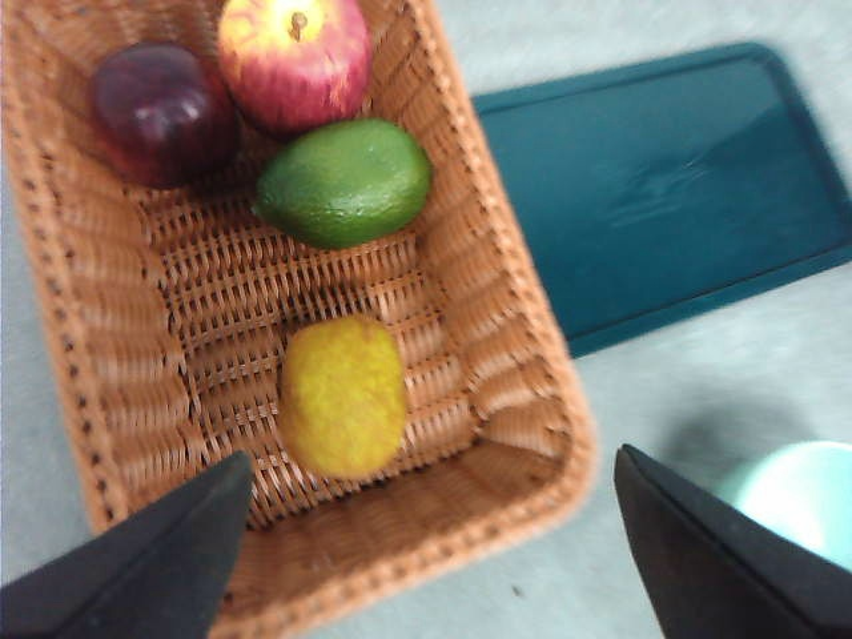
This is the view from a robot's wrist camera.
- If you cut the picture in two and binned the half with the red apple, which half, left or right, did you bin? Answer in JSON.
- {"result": "left"}
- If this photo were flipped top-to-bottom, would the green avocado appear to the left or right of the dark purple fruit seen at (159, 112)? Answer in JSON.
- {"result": "right"}
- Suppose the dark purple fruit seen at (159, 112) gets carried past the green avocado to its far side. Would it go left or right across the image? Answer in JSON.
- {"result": "right"}
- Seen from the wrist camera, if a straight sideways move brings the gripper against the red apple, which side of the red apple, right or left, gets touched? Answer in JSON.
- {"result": "right"}
